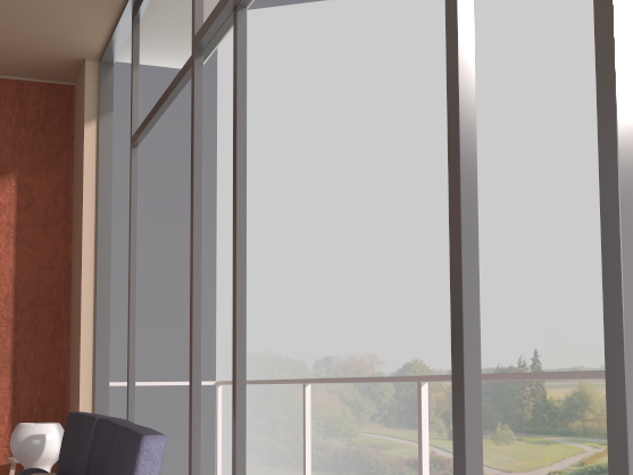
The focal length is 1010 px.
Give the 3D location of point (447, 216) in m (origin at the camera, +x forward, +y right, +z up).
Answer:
(23.11, 3.01, 0.48)

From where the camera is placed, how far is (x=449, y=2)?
1.92 meters

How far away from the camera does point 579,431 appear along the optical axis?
21.4 m

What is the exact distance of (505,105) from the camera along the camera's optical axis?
2300 cm

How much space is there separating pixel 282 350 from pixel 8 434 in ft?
57.2

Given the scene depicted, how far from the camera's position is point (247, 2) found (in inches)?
140

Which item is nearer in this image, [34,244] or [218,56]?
[34,244]

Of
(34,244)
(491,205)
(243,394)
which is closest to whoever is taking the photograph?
(243,394)

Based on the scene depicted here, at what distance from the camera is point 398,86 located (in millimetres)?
23957

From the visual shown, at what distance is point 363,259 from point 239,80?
20.2 m

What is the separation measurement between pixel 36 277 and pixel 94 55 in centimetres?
154

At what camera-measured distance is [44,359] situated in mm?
6857

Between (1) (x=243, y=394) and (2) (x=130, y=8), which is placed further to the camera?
(2) (x=130, y=8)

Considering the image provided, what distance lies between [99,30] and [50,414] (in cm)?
255

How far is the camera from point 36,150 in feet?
23.1

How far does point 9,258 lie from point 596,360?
55.6 ft

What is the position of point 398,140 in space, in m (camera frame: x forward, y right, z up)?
(23.78, 1.93, 2.28)

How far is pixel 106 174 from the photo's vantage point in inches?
258

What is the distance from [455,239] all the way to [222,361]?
75.6 ft

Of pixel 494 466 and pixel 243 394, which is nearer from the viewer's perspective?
pixel 243 394

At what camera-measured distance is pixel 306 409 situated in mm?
4954

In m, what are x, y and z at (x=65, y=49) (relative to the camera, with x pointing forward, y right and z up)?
(6.48, -1.56, 1.17)

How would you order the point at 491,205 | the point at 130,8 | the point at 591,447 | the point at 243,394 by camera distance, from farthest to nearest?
the point at 491,205, the point at 591,447, the point at 130,8, the point at 243,394
